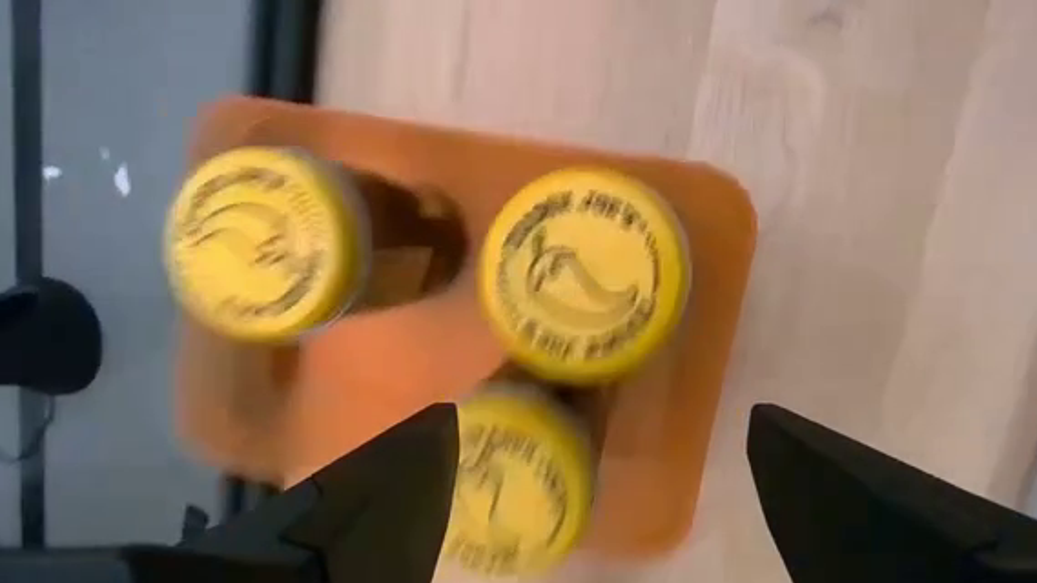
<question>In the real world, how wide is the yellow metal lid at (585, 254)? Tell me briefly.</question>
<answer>Looks like 4.5 centimetres.</answer>
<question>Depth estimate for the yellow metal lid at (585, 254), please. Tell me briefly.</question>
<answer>Roughly 12.8 centimetres.</answer>
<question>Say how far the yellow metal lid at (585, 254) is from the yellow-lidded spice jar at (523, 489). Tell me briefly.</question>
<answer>5.6 centimetres or so.</answer>
